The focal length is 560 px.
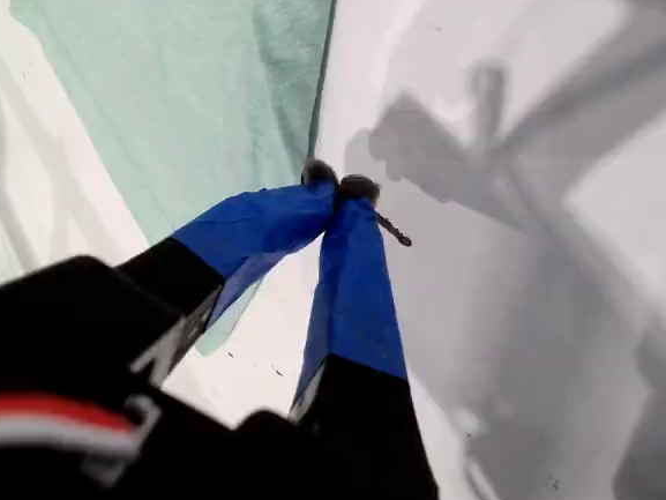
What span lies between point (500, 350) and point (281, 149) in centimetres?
10.3

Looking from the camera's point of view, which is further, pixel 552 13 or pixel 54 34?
pixel 54 34

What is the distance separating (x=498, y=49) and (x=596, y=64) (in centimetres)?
2.6

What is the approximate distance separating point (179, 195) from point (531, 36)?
0.176 m

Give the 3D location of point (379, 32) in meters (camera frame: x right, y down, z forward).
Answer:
(0.014, -0.066, 0.173)

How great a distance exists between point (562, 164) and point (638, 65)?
2.8 cm

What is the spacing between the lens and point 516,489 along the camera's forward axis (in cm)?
18.0

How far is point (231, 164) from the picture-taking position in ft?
0.760

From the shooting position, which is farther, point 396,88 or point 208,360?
point 208,360

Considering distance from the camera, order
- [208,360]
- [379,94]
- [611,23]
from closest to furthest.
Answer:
[611,23], [379,94], [208,360]

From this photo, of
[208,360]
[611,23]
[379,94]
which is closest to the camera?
[611,23]

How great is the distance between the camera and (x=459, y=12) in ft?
0.503

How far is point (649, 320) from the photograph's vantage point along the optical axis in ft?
0.459

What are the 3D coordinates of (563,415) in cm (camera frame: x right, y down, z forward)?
(6.6, 4.7, 16.3)

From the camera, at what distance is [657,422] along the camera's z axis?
0.475ft

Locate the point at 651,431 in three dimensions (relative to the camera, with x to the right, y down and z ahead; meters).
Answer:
(0.081, 0.046, 0.147)

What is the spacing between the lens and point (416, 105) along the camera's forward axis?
17.0 centimetres

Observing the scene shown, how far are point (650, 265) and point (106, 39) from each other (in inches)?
10.01

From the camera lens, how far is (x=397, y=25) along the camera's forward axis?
0.168 m

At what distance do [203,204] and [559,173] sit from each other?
156 millimetres

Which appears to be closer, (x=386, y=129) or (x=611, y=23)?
(x=611, y=23)

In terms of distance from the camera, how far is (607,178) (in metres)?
0.138

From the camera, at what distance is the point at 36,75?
0.355 meters
